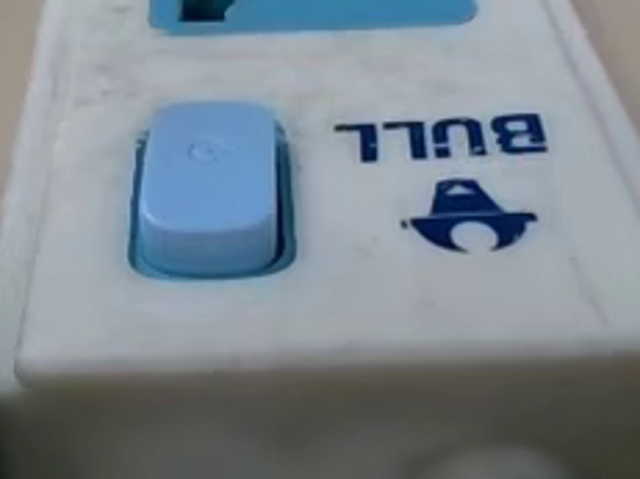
quick q: the blue switch or the power strip, which is smaller in real life?
1. the power strip
2. the blue switch
-> 2. the blue switch
In camera-relative terms, what left/right, up/down and forward/back movement carries the power strip near [347, 278] to the position of the blue switch near [211, 192]? (in centimeters)
-> left 1.0 cm, up 0.6 cm, forward 0.2 cm
